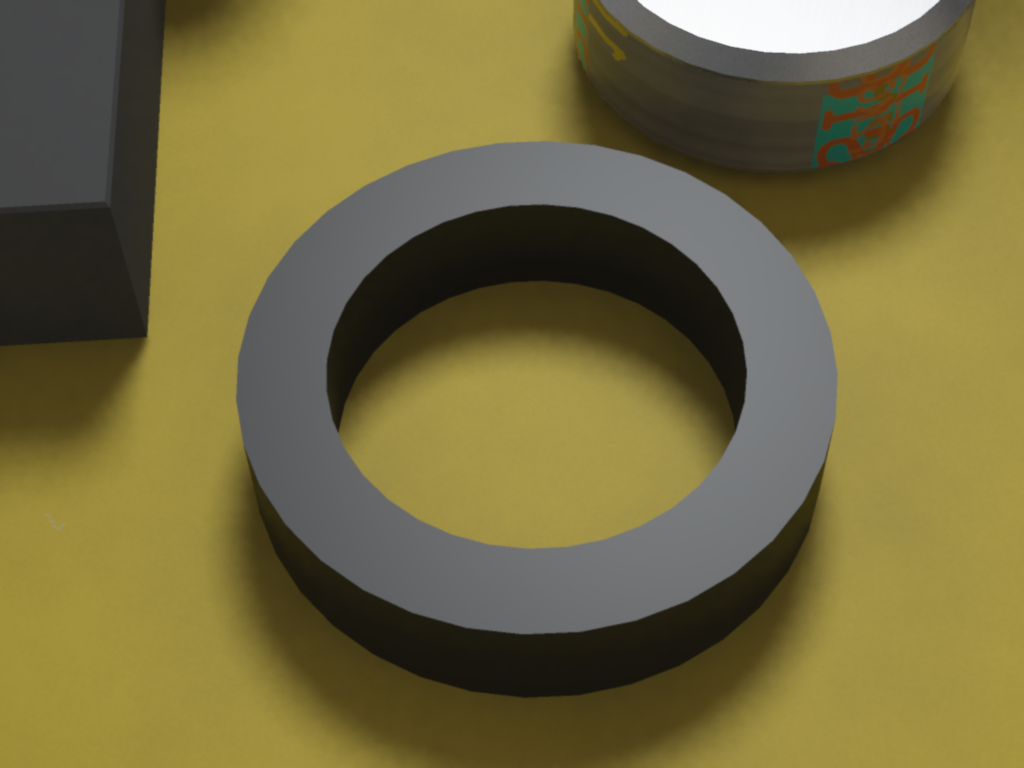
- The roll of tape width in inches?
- The true width of the roll of tape is 4.2 inches.
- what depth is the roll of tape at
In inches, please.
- As far as I can tell, the roll of tape is 12.7 inches from the camera.
